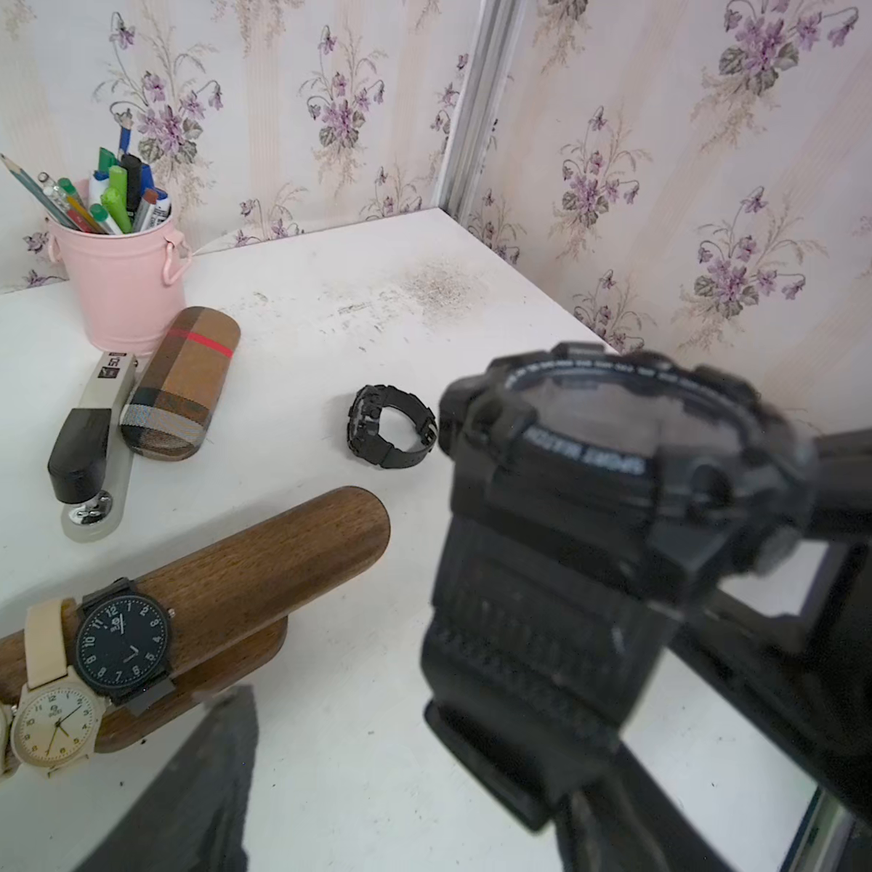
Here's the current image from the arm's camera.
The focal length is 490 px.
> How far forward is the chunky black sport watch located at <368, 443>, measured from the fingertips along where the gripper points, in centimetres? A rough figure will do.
30
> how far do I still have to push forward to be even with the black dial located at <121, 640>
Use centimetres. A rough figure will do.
10
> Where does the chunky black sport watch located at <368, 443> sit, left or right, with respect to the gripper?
left
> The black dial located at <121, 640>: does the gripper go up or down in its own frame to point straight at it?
down
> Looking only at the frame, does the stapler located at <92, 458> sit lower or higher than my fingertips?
Higher.
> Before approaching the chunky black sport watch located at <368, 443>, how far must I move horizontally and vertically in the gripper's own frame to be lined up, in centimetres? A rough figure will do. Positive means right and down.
(-3, 11)
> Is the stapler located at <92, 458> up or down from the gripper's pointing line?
down
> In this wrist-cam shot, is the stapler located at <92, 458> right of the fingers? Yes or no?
No.
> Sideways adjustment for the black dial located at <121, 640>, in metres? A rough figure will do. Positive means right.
-0.13
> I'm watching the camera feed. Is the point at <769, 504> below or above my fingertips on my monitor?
Above.
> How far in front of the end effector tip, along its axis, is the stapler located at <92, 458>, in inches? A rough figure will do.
8
